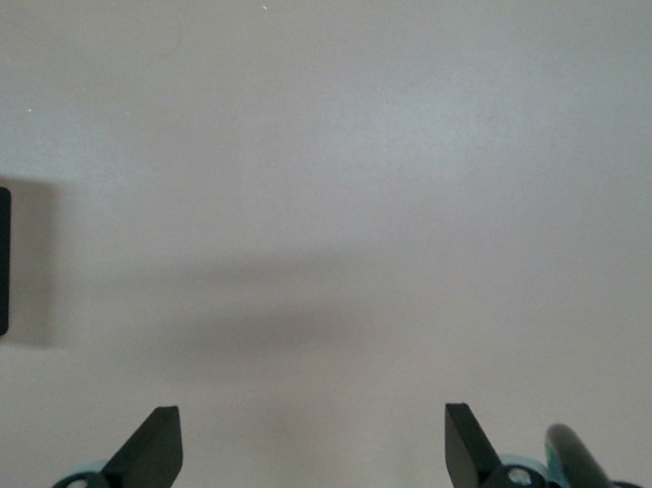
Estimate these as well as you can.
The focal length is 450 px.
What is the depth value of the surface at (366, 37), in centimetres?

~60.6 centimetres

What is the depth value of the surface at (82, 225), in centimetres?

~67.0 centimetres

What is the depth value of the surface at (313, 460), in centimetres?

~69.1 centimetres

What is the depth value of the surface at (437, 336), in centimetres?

~65.0 centimetres

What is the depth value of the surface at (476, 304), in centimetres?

~64.0 centimetres

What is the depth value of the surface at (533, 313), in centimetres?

~63.5 centimetres

